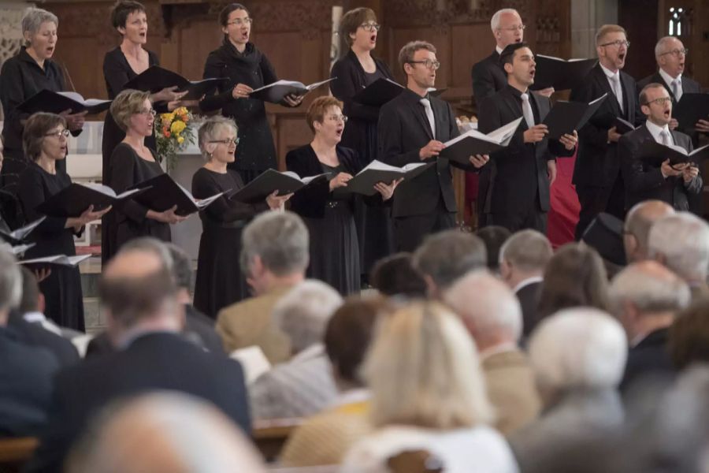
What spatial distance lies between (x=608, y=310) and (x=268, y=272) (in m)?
1.34

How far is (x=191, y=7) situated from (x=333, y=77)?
354 inches

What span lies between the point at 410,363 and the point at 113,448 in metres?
2.23

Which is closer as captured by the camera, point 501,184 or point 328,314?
point 328,314

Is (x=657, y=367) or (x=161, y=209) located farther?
(x=161, y=209)

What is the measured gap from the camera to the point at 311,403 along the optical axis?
290 inches

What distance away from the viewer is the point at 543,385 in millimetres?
5898

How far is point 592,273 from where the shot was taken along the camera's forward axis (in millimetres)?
8891

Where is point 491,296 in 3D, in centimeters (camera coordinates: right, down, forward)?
(36, 16, 691)

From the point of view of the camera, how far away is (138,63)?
17125 mm

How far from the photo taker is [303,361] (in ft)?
23.8

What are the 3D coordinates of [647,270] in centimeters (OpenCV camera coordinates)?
(88, 10, 800)

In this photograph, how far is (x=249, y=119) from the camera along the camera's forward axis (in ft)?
56.6

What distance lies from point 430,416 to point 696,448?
6.76 feet

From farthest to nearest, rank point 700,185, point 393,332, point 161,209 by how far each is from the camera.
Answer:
1. point 700,185
2. point 161,209
3. point 393,332

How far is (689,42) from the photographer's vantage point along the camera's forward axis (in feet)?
81.6

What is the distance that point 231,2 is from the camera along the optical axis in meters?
25.7

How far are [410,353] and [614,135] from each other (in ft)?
41.6

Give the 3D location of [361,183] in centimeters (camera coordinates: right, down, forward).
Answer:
(4, -30, 1487)

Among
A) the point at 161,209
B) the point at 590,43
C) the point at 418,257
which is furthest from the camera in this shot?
the point at 590,43

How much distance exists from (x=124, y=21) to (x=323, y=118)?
182cm

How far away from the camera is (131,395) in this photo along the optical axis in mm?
5816

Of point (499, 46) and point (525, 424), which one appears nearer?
point (525, 424)
